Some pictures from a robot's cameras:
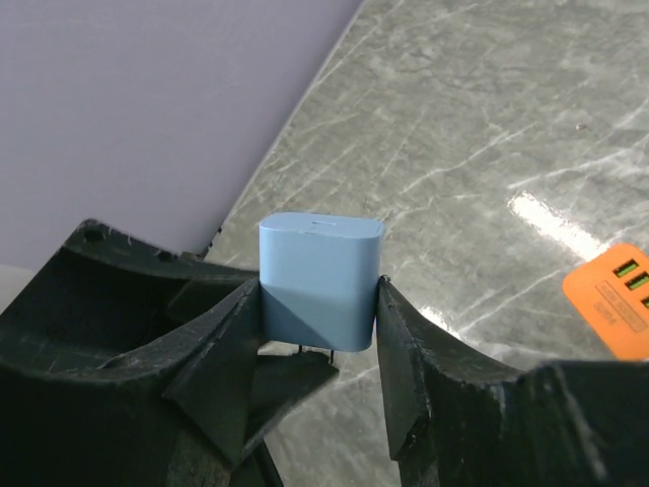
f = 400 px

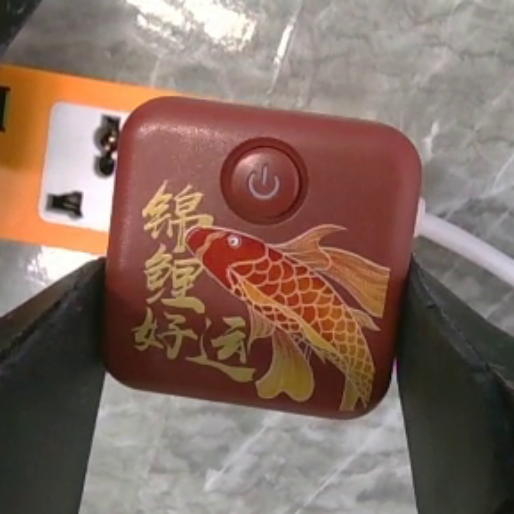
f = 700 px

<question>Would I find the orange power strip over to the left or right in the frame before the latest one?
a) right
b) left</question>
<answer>a</answer>
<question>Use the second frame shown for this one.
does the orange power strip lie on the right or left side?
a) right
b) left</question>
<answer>b</answer>
